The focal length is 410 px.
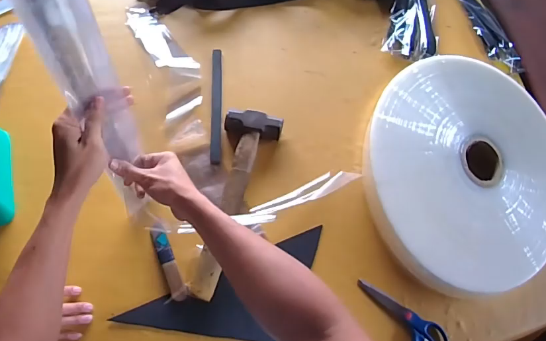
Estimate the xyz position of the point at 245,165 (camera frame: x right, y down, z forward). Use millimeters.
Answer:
(-47, -9, 686)

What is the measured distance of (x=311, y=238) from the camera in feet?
2.224

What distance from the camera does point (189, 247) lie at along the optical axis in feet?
2.111

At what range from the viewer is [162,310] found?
1.970ft

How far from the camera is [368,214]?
2.285ft

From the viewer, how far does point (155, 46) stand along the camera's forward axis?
0.784 metres

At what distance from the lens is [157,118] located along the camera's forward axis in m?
0.732

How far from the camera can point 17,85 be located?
2.905ft

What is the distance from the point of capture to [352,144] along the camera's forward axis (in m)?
0.762

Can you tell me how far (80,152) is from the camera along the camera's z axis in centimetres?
39.2
